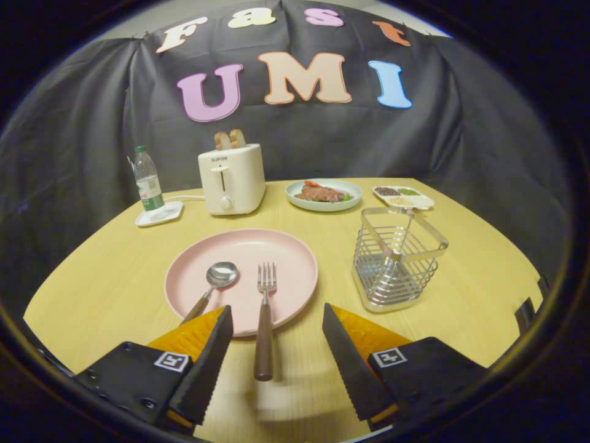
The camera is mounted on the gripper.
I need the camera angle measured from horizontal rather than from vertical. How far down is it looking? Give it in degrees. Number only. 29
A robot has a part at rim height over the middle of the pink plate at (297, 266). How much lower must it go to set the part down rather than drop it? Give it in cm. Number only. 2.5
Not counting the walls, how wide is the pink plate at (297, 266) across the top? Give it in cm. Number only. 19.6
